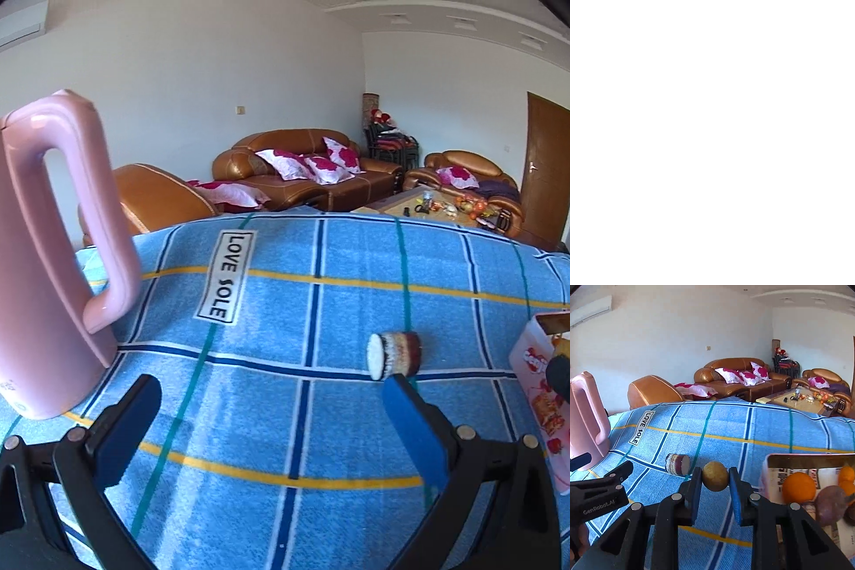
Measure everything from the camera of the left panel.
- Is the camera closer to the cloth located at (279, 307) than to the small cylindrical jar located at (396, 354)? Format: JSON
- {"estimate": false}
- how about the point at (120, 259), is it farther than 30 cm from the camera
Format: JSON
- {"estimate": false}
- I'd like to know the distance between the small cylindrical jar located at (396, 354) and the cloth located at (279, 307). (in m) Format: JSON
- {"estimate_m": 0.096}
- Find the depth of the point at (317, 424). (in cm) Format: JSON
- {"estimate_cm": 14.7}
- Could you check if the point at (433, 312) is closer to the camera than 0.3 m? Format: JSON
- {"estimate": true}
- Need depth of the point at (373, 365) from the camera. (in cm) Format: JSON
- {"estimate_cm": 17.3}
